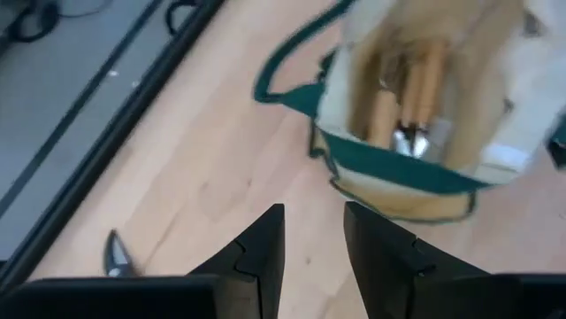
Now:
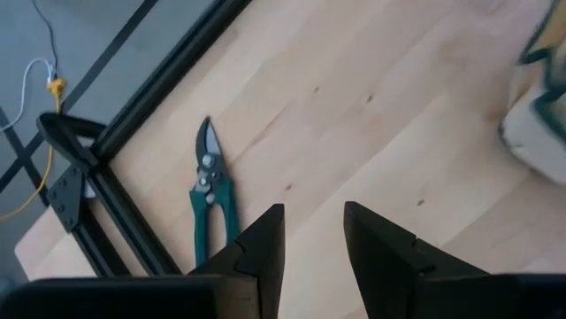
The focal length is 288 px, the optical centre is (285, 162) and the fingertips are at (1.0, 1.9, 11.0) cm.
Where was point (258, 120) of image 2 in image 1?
[160, 223]
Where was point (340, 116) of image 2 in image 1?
[229, 203]
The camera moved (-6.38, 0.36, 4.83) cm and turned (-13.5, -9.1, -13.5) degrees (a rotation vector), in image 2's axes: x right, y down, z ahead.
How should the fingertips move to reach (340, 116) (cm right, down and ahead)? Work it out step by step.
Match in image 1: (229, 203)
Lens distortion: small
With the camera's turn undone = (229, 203) rotated by (13.5, 9.1, 13.5) degrees = (275, 127)
Parallax in x = 275 - 340 = -65 px
Pixels from centre = 275 - 285 = -10 px
Depth = (focal length * move right - pixels from centre * move ahead) / parallax = (288 * (-6.38) - (-10) * 4.83) / (-65) = (-1837.44 - (-48.3)) / (-65) = -1789.14 / (-65) = 27.5 cm
Right of the camera = (x - centre x) * depth / focal length = (340 - 285) * 27.5 / 288 = 5.3 cm
Down from the camera = (y - centre y) * depth / focal length = (116 - 162) * 27.5 / 288 = -4.4 cm
Offset = (right, down, depth) - fingertips = (5.3, -4.4, 27.5) - (1.0, 1.9, 11.0) = (4.3, -6.3, 16.5) cm
If I closed now, would that point be between the fingertips? no
